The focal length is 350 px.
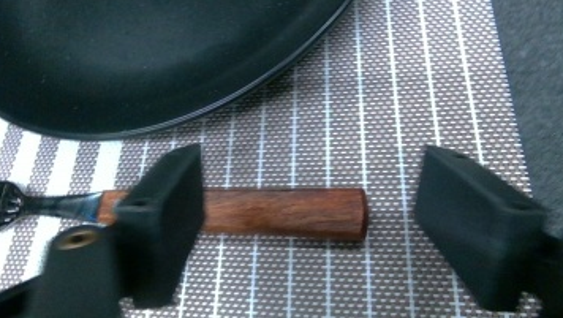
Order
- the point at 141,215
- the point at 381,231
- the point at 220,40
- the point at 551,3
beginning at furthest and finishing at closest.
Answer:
1. the point at 551,3
2. the point at 220,40
3. the point at 381,231
4. the point at 141,215

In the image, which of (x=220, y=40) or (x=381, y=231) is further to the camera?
(x=220, y=40)

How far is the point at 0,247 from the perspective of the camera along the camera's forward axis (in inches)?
5.67

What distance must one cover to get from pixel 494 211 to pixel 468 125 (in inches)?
2.40

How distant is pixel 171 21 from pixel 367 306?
0.140 metres

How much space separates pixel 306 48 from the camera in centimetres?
11.2

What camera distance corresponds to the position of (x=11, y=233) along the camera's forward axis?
5.72 inches

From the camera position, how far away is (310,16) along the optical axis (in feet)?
0.401

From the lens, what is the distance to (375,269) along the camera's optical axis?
0.364 ft

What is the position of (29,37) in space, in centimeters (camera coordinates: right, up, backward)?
(-12.4, 6.0, -16.5)

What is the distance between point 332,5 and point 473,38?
0.056 meters

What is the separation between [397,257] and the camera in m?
0.111

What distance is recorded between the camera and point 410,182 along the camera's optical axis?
11.7 centimetres

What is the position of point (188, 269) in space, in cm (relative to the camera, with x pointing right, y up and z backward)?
(-3.3, -4.0, -12.4)

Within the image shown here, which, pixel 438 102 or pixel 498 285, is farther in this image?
pixel 438 102

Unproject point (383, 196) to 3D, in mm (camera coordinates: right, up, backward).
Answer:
(35, -13, -117)

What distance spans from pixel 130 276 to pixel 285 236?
0.059m

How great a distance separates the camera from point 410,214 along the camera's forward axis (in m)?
0.114

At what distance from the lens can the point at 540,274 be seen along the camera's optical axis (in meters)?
0.066

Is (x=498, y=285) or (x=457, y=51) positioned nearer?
(x=498, y=285)

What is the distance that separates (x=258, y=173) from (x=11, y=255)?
11.1cm

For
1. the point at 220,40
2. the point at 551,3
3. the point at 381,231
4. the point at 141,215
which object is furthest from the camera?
the point at 551,3

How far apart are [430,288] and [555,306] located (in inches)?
1.82
